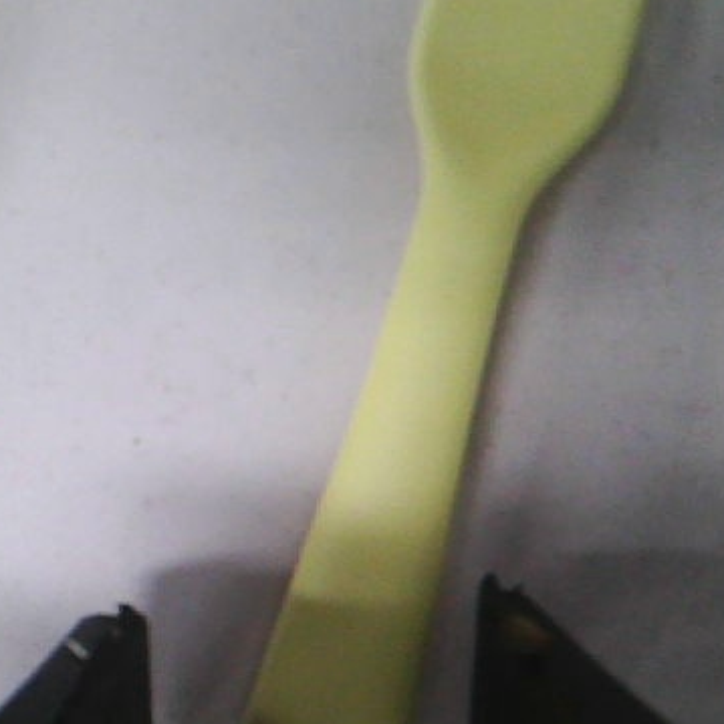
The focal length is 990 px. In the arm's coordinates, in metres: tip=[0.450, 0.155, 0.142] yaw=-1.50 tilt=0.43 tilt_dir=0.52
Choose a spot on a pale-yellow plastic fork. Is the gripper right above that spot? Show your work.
Pale-yellow plastic fork: pixel (525, 39)
Spot straight below the gripper: (317, 677)
Offset right in the picture ~ 0.025 m
Offset up in the picture ~ 0.074 m
Picture right, in the arm's axes = (cos(yaw), sin(yaw)) = (cos(-1.50), sin(-1.50)) = (0.071, -0.997)
Picture up, in the arm's axes = (-sin(yaw), cos(yaw)) = (0.997, 0.071)
Move = offset right * picture right + offset up * picture up = 0.025 * (0.071, -0.997) + 0.074 * (0.997, 0.071) = (0.076, -0.020) m
New position = tip + move = (0.450, 0.155) + (0.076, -0.020) = (0.526, 0.135) m
Distance to move = sqrt(0.076**2 + (-0.020)**2) = 0.079 m
Lined up (within 0.02 m)? 0.079 >= 0.02, so no
